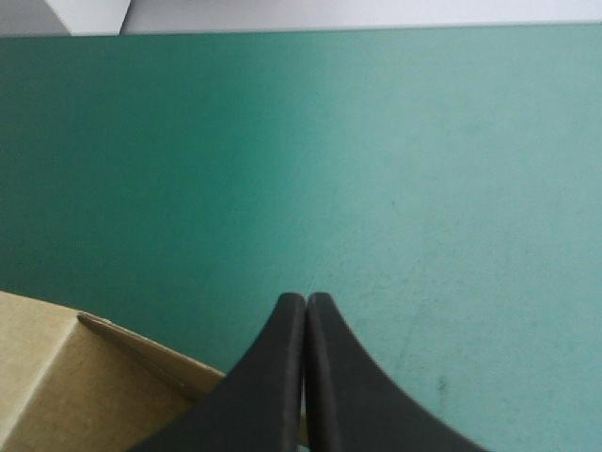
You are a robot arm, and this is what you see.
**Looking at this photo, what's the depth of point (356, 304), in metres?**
Close to 0.358 m.

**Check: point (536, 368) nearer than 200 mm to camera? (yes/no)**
no

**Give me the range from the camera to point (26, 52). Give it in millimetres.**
Close to 579 mm.

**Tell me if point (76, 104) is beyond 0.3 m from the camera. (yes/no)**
yes

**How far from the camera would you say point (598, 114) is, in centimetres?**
Roughly 40.4 cm from the viewpoint.

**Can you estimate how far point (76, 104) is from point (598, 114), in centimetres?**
About 51.9 cm, straight-line.

